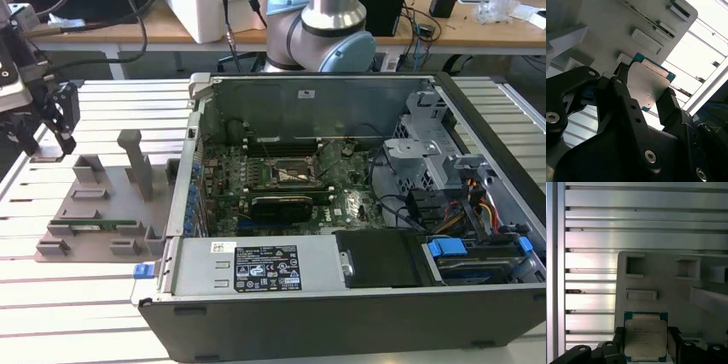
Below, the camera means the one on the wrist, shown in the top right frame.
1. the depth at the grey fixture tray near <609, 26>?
The depth is 24.6 centimeters.
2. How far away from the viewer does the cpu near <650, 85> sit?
Around 14.9 centimeters.
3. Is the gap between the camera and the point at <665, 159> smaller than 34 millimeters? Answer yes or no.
No.
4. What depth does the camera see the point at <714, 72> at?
Roughly 29.2 centimeters from the viewpoint.
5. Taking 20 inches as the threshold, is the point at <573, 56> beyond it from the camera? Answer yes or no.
No.
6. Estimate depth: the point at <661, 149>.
Around 7.9 centimeters.
